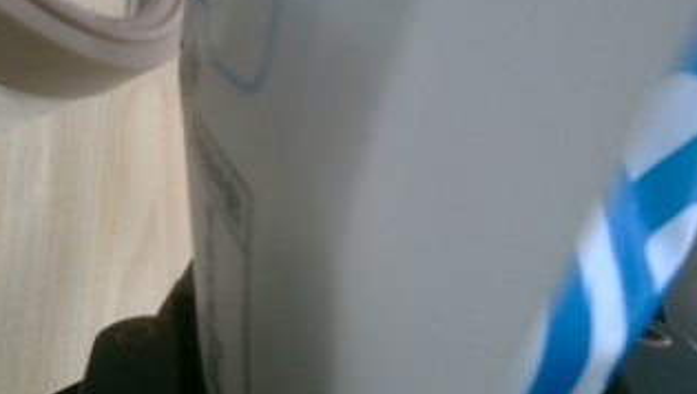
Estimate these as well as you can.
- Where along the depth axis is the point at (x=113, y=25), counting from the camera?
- approximately 7.2 cm
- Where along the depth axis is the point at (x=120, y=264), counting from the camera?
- approximately 18.4 cm
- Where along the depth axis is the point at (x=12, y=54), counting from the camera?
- approximately 6.4 cm
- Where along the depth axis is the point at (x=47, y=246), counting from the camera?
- approximately 15.4 cm
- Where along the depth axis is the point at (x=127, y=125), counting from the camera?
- approximately 20.5 cm
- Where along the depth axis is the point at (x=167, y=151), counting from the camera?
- approximately 22.7 cm
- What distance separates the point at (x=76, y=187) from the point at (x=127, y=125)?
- approximately 4.3 cm
